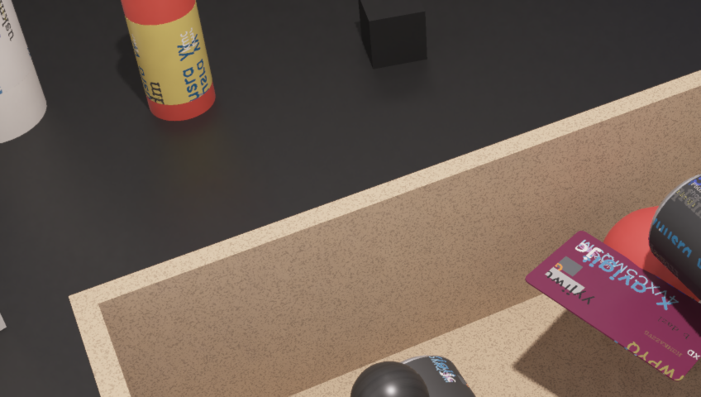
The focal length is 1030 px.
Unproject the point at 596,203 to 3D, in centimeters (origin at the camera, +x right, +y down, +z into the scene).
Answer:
(13.8, 0.3, 58.0)

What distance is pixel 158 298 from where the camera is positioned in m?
0.486

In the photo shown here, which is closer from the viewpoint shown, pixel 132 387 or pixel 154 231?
pixel 132 387

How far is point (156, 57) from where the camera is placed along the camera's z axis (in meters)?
0.736

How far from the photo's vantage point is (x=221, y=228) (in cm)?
68.1

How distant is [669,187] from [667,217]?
0.127 metres

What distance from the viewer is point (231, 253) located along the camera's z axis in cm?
48.9

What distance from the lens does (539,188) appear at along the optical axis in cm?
55.1

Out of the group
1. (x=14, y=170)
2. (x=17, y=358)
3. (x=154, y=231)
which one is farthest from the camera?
(x=14, y=170)

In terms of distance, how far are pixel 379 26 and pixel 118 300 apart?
0.373 meters

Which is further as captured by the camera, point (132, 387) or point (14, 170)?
point (14, 170)

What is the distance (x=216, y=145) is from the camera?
0.747 metres

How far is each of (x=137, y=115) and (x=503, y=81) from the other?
27.7cm

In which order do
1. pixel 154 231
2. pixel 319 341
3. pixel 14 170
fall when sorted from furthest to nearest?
pixel 14 170 → pixel 154 231 → pixel 319 341

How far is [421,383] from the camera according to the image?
1.554 ft

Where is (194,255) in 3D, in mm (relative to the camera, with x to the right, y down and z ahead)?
(-74, 27, 490)

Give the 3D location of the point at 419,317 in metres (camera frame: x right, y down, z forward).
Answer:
(0.038, 0.066, 0.575)

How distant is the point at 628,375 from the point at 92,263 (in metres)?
0.339

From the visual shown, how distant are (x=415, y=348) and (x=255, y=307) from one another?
0.115 metres

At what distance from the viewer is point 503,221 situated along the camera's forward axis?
0.556 meters

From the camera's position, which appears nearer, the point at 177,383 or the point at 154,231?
the point at 177,383

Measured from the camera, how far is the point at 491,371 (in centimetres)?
57.1

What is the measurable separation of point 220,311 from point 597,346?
0.216 meters
